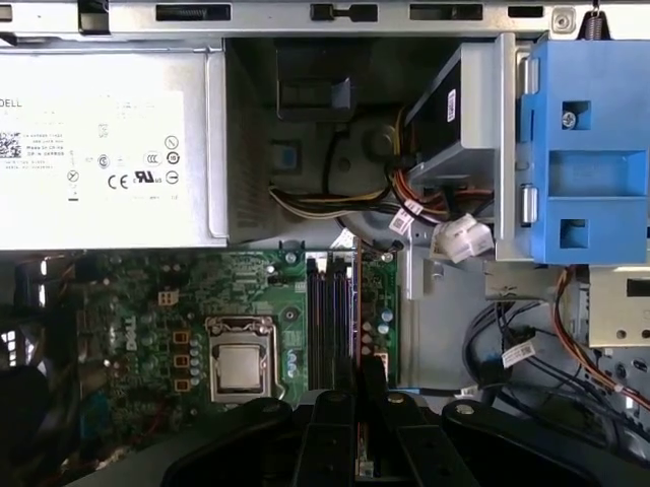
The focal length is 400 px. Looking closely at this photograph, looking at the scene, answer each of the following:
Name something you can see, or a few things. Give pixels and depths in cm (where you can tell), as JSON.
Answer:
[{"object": "square silver processor", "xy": [241, 368], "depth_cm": 30.2}, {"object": "ram", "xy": [363, 458]}, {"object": "grey power supply", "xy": [103, 141], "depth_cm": 15.6}, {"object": "blue clip", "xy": [583, 152], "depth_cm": 14.8}]

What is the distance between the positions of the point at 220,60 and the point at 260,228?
0.106 m

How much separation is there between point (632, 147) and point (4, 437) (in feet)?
1.011

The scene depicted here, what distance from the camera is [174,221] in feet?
0.518

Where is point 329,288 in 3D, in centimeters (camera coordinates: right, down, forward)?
(0.3, 3.0, 29.7)

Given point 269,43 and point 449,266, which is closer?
point 269,43

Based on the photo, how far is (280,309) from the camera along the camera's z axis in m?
0.305

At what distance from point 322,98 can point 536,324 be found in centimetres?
26.4

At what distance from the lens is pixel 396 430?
0.095 m

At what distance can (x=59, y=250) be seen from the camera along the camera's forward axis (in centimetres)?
15.9

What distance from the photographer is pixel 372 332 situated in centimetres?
30.1

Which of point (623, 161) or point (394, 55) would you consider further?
point (394, 55)

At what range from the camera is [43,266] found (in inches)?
9.89

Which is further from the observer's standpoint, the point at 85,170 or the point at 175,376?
the point at 175,376

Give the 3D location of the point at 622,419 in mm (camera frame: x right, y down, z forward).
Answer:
(201, 117, 269)

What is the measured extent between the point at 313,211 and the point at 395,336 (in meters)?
0.114

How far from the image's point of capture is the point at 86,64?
0.154 m

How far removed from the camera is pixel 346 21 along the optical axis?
0.478 feet
